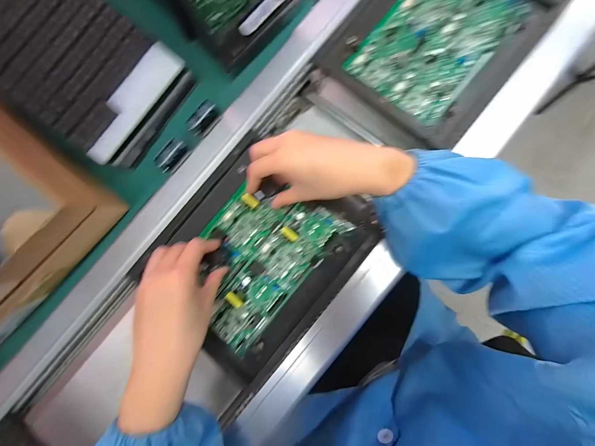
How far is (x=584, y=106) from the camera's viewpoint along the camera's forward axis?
106.2 cm

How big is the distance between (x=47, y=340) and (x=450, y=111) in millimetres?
622

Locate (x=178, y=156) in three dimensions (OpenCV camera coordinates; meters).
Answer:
(-0.164, -0.092, 0.365)

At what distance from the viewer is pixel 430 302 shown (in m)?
0.513

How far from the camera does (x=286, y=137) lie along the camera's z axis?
26.3cm

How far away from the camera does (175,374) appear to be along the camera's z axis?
0.815 feet

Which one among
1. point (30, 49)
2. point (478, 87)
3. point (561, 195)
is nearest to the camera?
point (30, 49)

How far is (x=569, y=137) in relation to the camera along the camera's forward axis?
1085 millimetres

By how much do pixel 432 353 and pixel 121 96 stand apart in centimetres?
52.3

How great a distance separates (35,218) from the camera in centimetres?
25.6

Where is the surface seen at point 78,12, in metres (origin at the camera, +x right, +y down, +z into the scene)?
(-0.263, -0.253, 0.318)

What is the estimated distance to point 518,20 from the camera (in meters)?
0.360

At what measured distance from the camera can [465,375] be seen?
30.3 centimetres

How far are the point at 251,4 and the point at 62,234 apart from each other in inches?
13.74

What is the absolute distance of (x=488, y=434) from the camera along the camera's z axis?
23.2cm

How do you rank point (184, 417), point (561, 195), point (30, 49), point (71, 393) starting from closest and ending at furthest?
point (184, 417), point (30, 49), point (71, 393), point (561, 195)

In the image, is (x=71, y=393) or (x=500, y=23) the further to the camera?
(x=71, y=393)

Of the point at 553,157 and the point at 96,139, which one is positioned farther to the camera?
the point at 553,157

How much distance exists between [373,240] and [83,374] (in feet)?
1.782

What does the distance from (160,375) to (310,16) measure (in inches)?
19.60

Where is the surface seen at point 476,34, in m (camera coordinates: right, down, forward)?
(0.251, -0.265, 0.372)

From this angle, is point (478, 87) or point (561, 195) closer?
point (478, 87)

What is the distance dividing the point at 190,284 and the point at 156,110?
0.778 ft
